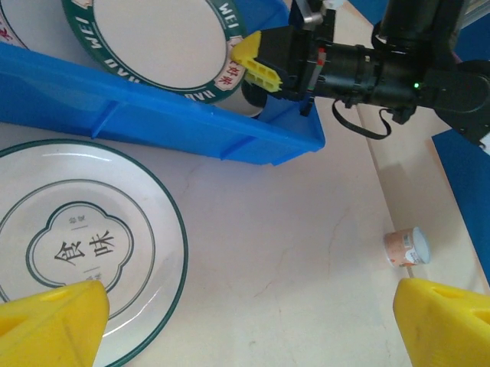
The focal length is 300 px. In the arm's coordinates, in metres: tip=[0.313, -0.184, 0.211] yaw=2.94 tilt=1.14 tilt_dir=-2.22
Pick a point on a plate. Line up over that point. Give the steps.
Plate: at (87, 214)
Going straight down, the gripper lands at: (70, 326)
Offset right in the image ≈ -0.009 m (measured in the arm's xy plane; from this camera angle, the point appears right of the landing spot)
Offset up in the image ≈ 0.084 m
Image right, in the arm's axes = (cos(yaw), sin(yaw)) = (cos(2.94), sin(2.94)) = (-0.980, 0.200)
Image up, in the arm's axes = (-sin(yaw), cos(yaw)) = (-0.200, -0.980)
Move = offset right · image right + offset up · image up = -0.009 · (-0.980, 0.200) + 0.084 · (-0.200, -0.980) = (-0.008, -0.084) m
Goal = tip + move = (0.313, -0.184) + (-0.008, -0.084) = (0.305, -0.268) m
Distance to move = √((-0.008)² + (-0.084)²) = 0.084 m
Lined up before moving (within 0.02 m)? 0.084 ≥ 0.02, so no
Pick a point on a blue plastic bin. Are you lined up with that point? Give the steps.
Blue plastic bin: at (50, 93)
Going straight down, the gripper lands at: (70, 326)
Offset right in the image ≈ -0.066 m
Offset up in the image ≈ 0.135 m
Image right, in the arm's axes = (cos(yaw), sin(yaw)) = (cos(2.94), sin(2.94)) = (-0.980, 0.200)
Image up, in the arm's axes = (-sin(yaw), cos(yaw)) = (-0.200, -0.980)
Move = offset right · image right + offset up · image up = -0.066 · (-0.980, 0.200) + 0.135 · (-0.200, -0.980) = (0.038, -0.145) m
Goal = tip + move = (0.313, -0.184) + (0.038, -0.145) = (0.351, -0.329) m
Distance to move = √(0.038² + (-0.145)²) = 0.150 m
Lined up (within 0.02 m)? 0.150 ≥ 0.02, so no
